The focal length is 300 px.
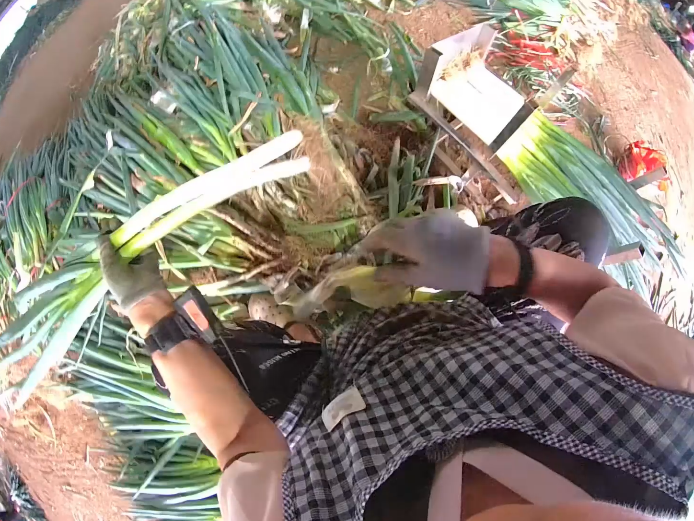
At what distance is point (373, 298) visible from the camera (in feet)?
2.091

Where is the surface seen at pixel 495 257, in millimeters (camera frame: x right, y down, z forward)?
(145, -3, 262)

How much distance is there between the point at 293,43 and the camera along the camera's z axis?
0.903 m

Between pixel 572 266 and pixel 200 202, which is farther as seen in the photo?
pixel 200 202

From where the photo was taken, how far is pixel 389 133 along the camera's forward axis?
868 millimetres

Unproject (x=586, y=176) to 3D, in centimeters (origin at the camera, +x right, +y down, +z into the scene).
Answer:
(65.4, -22.9, 57.8)

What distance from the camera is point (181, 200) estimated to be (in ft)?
1.078

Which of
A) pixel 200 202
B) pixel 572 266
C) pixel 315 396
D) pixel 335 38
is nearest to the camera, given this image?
pixel 572 266

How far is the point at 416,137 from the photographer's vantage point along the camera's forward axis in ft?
2.828

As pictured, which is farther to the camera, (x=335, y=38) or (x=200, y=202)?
(x=335, y=38)

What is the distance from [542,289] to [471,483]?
217 mm

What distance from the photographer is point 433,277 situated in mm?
288

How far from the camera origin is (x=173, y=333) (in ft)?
1.000

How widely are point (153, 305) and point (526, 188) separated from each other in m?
0.789

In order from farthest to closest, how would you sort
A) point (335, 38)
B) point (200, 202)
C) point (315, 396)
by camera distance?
point (335, 38) → point (315, 396) → point (200, 202)

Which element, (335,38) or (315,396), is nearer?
(315,396)

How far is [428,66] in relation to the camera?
0.575 m

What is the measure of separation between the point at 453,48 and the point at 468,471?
87.2 centimetres

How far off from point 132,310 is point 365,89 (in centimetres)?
93.7

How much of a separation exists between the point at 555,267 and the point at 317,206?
1.958 feet

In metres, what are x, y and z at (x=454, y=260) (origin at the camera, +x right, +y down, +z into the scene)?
(0.105, 0.000, 0.276)

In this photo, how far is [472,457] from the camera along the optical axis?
156 mm

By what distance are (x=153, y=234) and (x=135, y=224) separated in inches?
1.17
